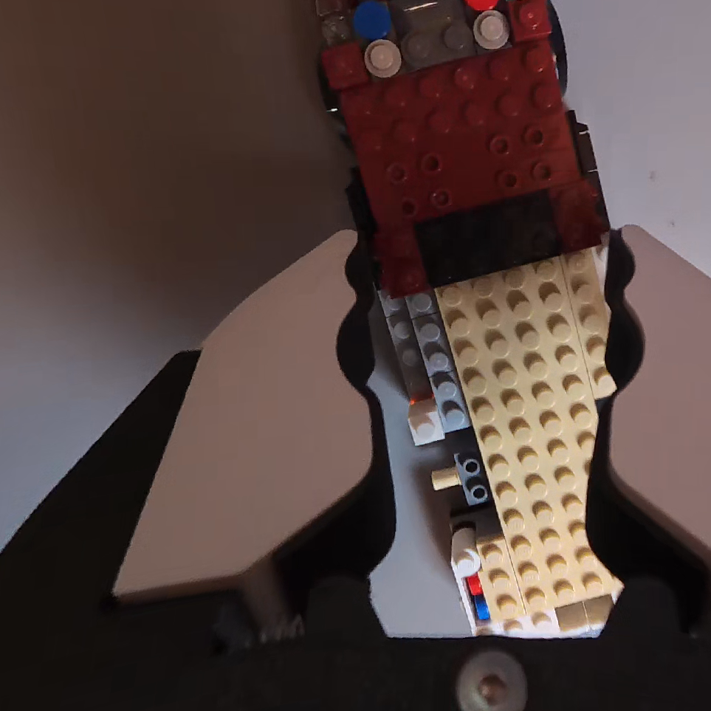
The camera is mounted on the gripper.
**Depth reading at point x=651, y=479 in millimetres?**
68 millimetres.

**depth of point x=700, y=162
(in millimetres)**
140 millimetres.

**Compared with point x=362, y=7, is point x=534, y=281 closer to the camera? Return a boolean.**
False

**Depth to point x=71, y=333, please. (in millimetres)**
188 millimetres.

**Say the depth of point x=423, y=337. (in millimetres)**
151 millimetres.

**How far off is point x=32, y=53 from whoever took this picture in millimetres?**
165 millimetres.

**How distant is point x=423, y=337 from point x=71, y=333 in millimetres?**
100 millimetres.

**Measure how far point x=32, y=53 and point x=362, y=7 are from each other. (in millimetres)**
93 millimetres.

